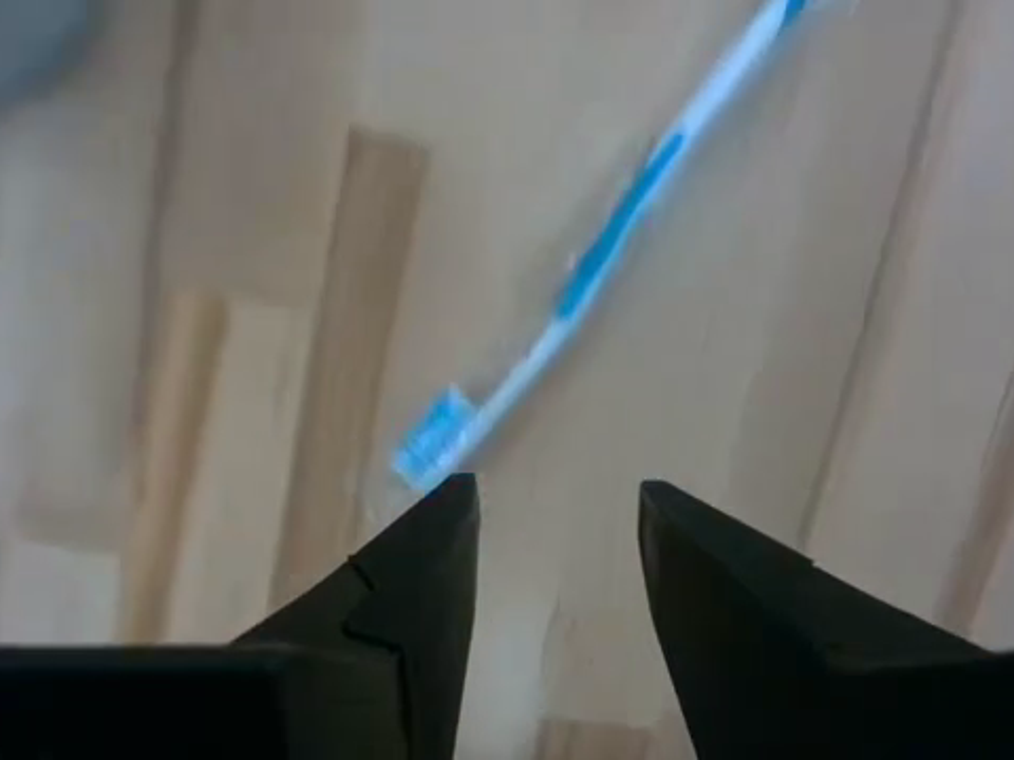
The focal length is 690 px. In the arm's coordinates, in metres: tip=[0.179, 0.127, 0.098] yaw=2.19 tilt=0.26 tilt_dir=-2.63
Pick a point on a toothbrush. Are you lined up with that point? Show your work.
Toothbrush: pixel (457, 425)
Where the gripper would land: (524, 420)
Gap right in the picture ≈ -0.020 m
Gap up in the picture ≈ 0.000 m
Picture right, in the arm's axes = (cos(yaw), sin(yaw)) = (cos(2.19), sin(2.19)) = (-0.580, 0.814)
Picture up, in the arm's axes = (-sin(yaw), cos(yaw)) = (-0.814, -0.580)
Move = gap right · picture right + gap up · picture up = -0.020 · (-0.580, 0.814) + 0.000 · (-0.814, -0.580) = (0.012, -0.016) m
Target = tip + move = (0.179, 0.127) + (0.012, -0.016) = (0.191, 0.111) m
Length of the move = √(0.012² + (-0.016)²) = 0.02000 m
Lined up (within 0.02 m)? 0.02000 ≥ 0.02, so no
